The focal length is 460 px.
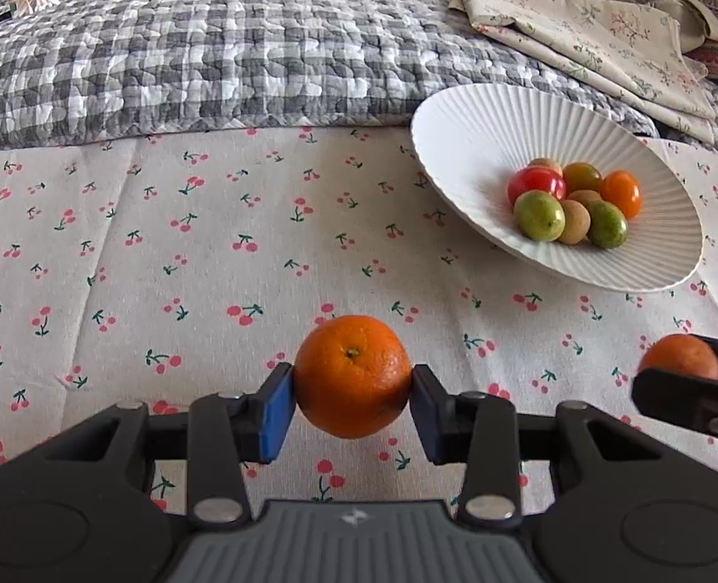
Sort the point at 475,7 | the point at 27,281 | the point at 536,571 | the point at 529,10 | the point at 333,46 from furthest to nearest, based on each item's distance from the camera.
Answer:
the point at 529,10
the point at 475,7
the point at 333,46
the point at 27,281
the point at 536,571

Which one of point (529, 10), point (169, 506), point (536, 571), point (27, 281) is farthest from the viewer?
point (529, 10)

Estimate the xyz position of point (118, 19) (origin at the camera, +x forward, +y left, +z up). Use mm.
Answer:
(308, 208, 231)

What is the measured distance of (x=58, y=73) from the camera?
0.915 feet

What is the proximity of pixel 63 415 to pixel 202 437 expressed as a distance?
144 mm

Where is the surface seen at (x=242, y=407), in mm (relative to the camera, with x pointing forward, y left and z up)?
(106, 28, -28)

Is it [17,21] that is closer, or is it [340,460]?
[340,460]

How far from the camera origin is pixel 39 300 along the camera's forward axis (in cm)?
21.2

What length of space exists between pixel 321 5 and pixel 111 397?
14.26 inches

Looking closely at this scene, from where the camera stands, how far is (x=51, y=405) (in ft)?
0.586

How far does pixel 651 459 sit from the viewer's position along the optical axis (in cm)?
6.8

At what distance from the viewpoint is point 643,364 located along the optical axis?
151 millimetres

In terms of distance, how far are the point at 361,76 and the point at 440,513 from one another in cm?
33.3

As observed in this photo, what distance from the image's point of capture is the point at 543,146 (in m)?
0.330

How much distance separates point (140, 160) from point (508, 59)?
0.322m

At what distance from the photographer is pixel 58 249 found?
0.776 feet

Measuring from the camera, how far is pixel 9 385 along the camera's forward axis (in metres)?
0.179

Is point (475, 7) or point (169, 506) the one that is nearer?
point (169, 506)

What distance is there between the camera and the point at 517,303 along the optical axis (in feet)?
0.815

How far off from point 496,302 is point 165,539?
0.221 meters

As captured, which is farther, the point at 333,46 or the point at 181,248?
the point at 333,46

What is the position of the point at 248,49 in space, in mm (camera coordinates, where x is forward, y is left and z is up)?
(314, 85, 185)

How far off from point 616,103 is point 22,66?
1.767ft
